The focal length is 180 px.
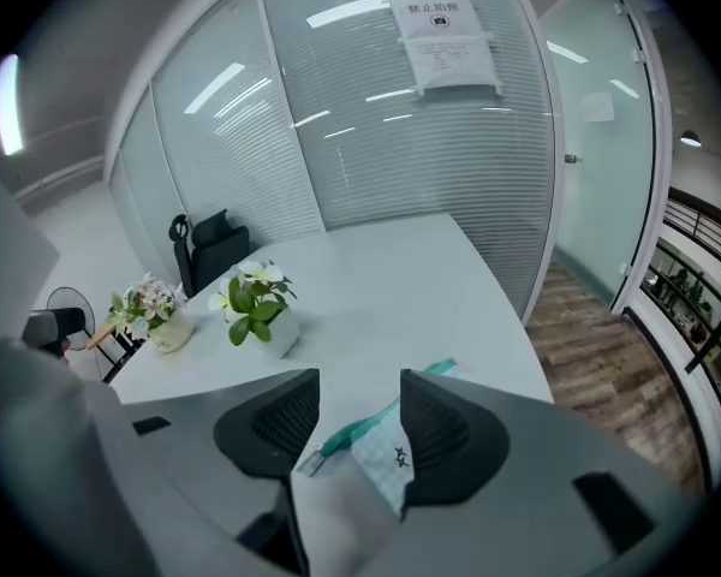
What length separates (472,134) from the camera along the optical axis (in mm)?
499

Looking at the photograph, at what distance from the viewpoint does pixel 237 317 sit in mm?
211

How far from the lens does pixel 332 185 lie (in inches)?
29.11

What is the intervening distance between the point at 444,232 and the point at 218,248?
1.166 metres

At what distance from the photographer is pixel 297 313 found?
0.361 metres

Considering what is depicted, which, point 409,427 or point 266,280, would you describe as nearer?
point 409,427

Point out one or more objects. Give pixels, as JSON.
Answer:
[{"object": "pencil pouch", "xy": [385, 447]}]

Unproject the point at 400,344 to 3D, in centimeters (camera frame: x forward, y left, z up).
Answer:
(24.6, -5.6, -7.8)

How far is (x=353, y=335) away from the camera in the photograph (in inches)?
11.02

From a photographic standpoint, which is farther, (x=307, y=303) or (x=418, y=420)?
(x=307, y=303)

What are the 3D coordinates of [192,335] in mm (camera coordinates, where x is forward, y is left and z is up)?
(372, 441, -130)

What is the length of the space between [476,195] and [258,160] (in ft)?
3.335

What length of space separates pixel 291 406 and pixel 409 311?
250 millimetres

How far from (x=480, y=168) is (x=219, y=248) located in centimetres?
137.4

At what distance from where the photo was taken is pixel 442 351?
8.59 inches

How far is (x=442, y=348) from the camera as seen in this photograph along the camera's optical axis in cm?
22.3

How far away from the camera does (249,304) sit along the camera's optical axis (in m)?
0.204

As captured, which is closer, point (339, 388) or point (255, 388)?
point (255, 388)
